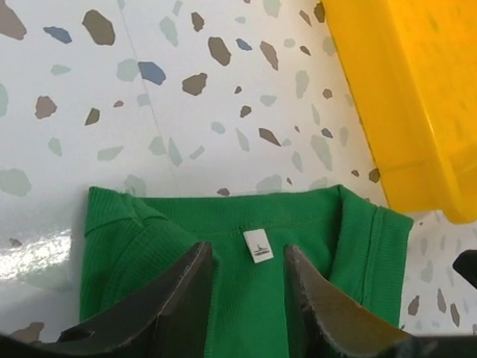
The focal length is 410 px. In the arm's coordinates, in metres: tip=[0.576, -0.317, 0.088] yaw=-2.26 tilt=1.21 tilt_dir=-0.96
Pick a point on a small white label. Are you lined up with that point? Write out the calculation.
Small white label: at (256, 237)
Where the gripper would land if lowered straight down: (169, 265)
Error right in the image ≈ 0.046 m
Error up in the image ≈ 0.017 m
Image right, in the arm's axes = (cos(yaw), sin(yaw)) = (cos(-2.26), sin(-2.26)) = (-0.636, -0.772)
Image up, in the arm's axes = (-sin(yaw), cos(yaw)) = (0.772, -0.636)
Move = error right × image right + error up × image up = 0.046 × (-0.636, -0.772) + 0.017 × (0.772, -0.636) = (-0.016, -0.046) m
New position = tip + move = (0.576, -0.317) + (-0.016, -0.046) = (0.560, -0.363) m
Distance to move = √((-0.016)² + (-0.046)²) = 0.049 m
Lined up (within 0.02 m)? 0.049 ≥ 0.02, so no
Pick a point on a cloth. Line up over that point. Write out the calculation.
Cloth: at (353, 238)
Where the gripper would land if lowered straight down: (169, 265)
Error right in the image ≈ 0.107 m
Error up in the image ≈ 0.020 m
Image right, in the arm's axes = (cos(yaw), sin(yaw)) = (cos(-2.26), sin(-2.26)) = (-0.636, -0.772)
Image up, in the arm's axes = (-sin(yaw), cos(yaw)) = (0.772, -0.636)
Move = error right × image right + error up × image up = 0.107 × (-0.636, -0.772) + 0.020 × (0.772, -0.636) = (-0.053, -0.095) m
New position = tip + move = (0.576, -0.317) + (-0.053, -0.095) = (0.523, -0.412) m
Distance to move = √((-0.053)² + (-0.095)²) = 0.109 m
Already lined up (within 0.02 m)? 0.109 ≥ 0.02, so no
